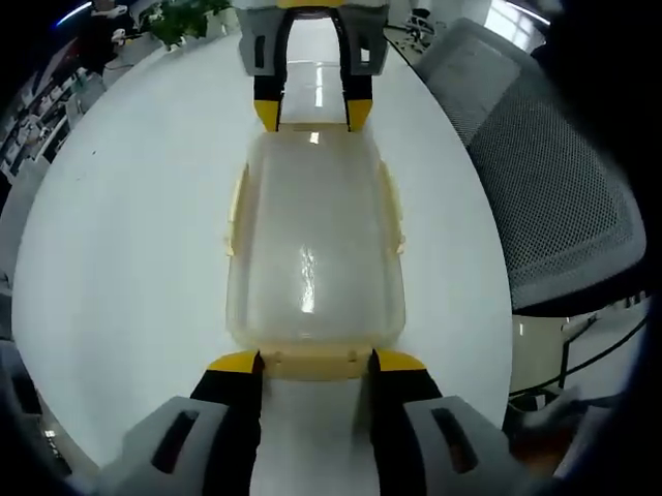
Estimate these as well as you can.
pixel (338, 113) distance from viewpoint = 20 cm
closer one (pixel (459, 176), pixel (282, 274)) = pixel (282, 274)
pixel (259, 235) depth value = 15 cm
